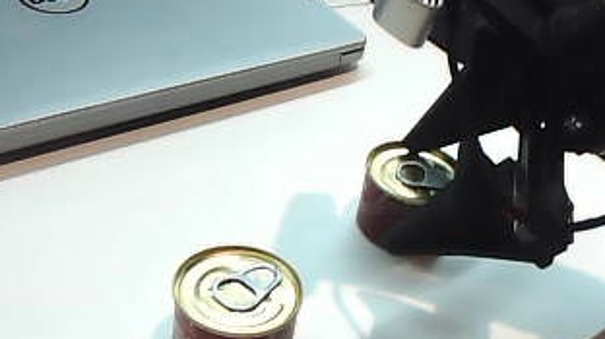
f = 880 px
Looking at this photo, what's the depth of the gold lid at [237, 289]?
372 mm
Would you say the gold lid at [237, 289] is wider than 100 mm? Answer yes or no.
no
